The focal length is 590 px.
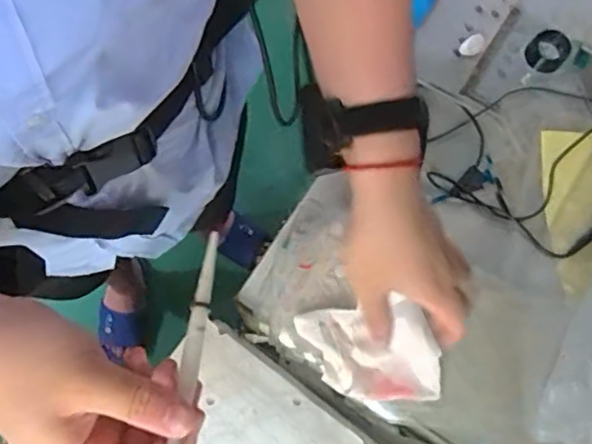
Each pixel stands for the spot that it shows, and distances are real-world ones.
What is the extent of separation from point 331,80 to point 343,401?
0.316m

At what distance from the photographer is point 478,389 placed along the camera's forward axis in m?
0.590

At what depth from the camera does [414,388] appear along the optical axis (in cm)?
56.3

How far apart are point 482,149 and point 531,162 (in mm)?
56

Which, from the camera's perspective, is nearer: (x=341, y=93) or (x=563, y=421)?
(x=341, y=93)

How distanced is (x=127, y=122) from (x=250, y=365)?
0.277 m

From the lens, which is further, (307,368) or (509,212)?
(509,212)

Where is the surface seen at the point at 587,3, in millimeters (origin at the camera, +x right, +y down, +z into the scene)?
(353, -265, 732)

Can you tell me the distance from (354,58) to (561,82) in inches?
15.90

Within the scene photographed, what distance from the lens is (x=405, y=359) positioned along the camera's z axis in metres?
0.565

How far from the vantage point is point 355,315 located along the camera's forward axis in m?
0.564

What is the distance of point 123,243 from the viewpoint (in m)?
0.482

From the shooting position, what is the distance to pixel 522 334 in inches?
23.61

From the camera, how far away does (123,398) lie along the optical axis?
0.922ft

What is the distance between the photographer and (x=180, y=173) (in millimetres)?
462

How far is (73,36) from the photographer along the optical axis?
0.255 metres

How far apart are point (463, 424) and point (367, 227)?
28.2cm

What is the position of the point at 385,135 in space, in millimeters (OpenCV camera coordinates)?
(59, -58, 400)

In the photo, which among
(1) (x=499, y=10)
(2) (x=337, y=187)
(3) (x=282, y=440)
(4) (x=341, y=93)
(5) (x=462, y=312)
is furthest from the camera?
(1) (x=499, y=10)

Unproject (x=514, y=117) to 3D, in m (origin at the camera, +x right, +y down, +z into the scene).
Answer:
(0.247, -0.119, 0.681)

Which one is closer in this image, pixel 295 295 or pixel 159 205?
pixel 159 205

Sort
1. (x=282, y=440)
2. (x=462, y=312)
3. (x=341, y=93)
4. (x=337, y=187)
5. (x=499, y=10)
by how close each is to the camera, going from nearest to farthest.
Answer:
1. (x=341, y=93)
2. (x=462, y=312)
3. (x=282, y=440)
4. (x=337, y=187)
5. (x=499, y=10)

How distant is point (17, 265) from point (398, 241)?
251 mm
